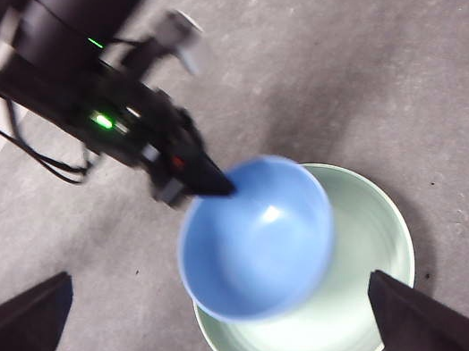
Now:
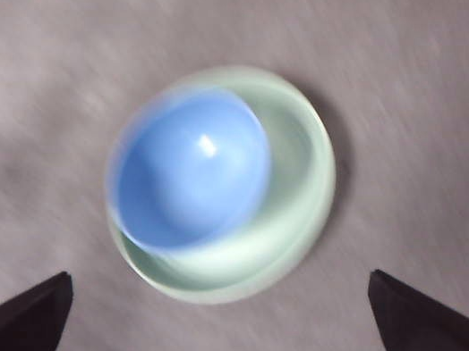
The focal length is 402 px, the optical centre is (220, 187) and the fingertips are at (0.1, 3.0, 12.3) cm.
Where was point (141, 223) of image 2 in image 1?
[202, 281]
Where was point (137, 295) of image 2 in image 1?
out of view
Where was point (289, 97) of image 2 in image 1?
[370, 187]
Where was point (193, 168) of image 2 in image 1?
[258, 233]
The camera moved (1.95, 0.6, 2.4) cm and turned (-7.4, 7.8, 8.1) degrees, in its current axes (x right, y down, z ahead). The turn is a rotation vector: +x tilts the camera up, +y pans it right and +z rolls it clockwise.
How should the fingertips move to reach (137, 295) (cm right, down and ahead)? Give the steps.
Same point in image 1: out of view, so can't triangulate
Estimated depth ≈ 36.3 cm
Right of the camera = (x - centre x) · depth / focal length = (137 - 220) · 36.3 / 402 = -7.5 cm
Down from the camera = (y - centre y) · depth / focal length = (295 - 187) · 36.3 / 402 = 9.8 cm
From the fingertips = (right, down, depth) - fingertips = (-7.5, 9.8, 36.3) - (0.1, 3.0, 12.3) = (-7.6, 6.8, 24.0) cm
Between the fingers? no
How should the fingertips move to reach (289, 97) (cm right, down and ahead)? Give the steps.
Same point in image 1: (370, 187)
Lens distortion: small, but there's too little parallax to triangulate reliably
Estimated depth ≈ 33.2 cm
Right of the camera = (x - centre x) · depth / focal length = (289 - 220) · 33.2 / 402 = 5.7 cm
Down from the camera = (y - centre y) · depth / focal length = (97 - 187) · 33.2 / 402 = -7.4 cm
From the fingertips = (right, down, depth) - fingertips = (5.7, -7.4, 33.2) - (0.1, 3.0, 12.3) = (5.6, -10.4, 20.9) cm
Between the fingers? no
